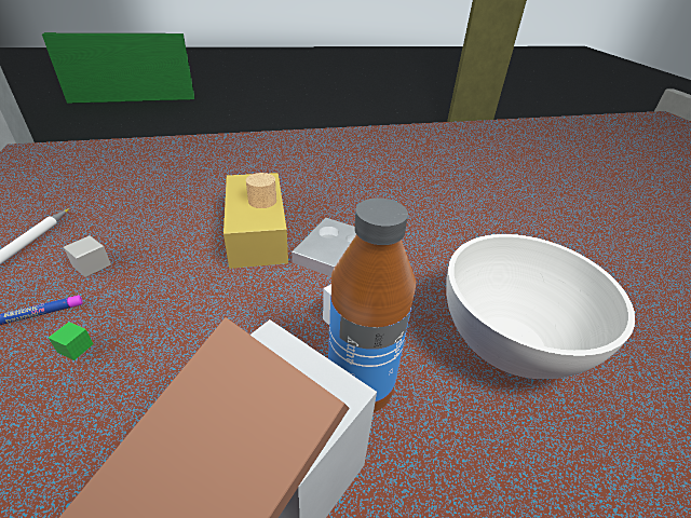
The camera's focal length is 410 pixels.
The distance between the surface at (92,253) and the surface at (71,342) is 11 cm.
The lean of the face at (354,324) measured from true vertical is 1°.
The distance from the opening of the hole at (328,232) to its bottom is 1 cm.
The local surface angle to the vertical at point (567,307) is 32°.
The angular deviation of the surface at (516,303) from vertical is 43°.
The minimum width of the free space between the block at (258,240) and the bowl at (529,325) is 17 cm.
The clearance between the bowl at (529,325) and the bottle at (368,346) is 5 cm.
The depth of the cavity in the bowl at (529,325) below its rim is 7 cm.
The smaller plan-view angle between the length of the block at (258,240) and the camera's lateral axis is 79°.
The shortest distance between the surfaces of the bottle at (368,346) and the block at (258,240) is 14 cm.
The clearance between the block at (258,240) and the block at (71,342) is 14 cm.
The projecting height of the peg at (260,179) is 3 cm.
